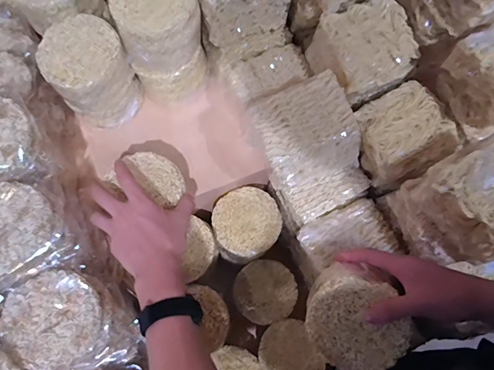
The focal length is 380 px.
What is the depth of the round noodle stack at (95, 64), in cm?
60.3
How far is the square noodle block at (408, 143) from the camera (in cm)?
55.3
